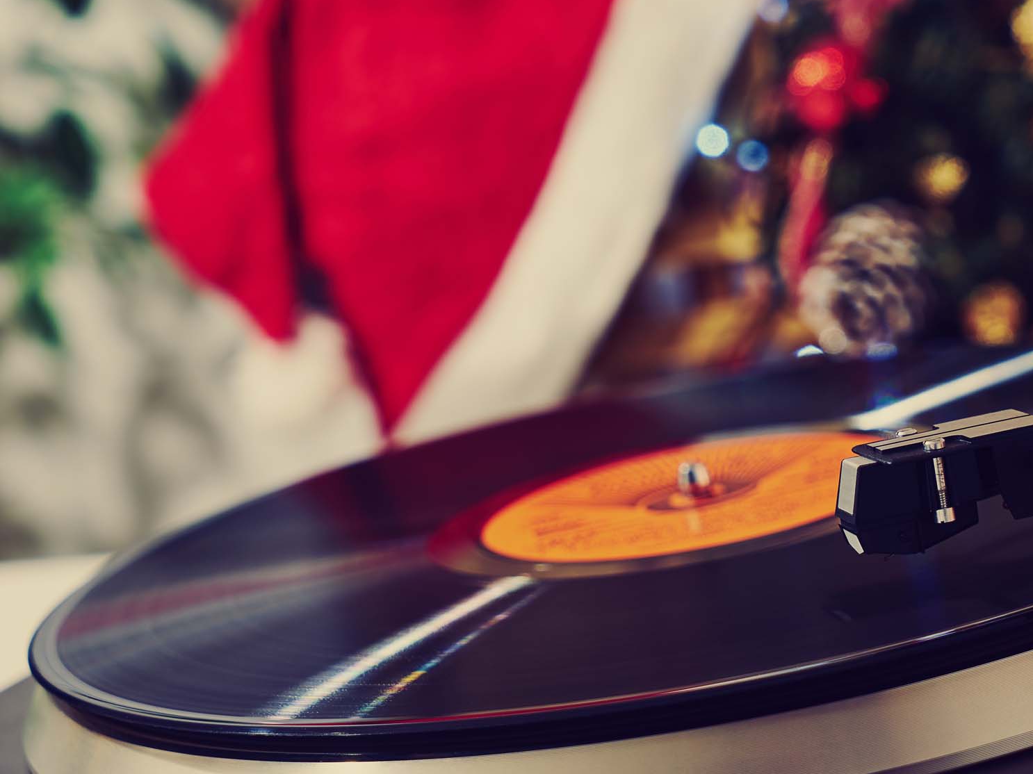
What's the 3D distance the santa hat at (448,170) to point (46,249)? -> roughly 27.7 cm
Is point (46,249) further away from the camera than the santa hat? Answer yes or no. -> yes
Determine the distance from point (173,211) to point (192,172). -> roughly 2.1 cm
Tell me how far into the scene point (615,373) sits, measured from the camera. -> roughly 93.5 cm
What's the z-distance of point (192,172) from the camera? -> roughly 90.6 cm
Please report the distance between the lens and point (173,211). -> roughly 90.7 cm
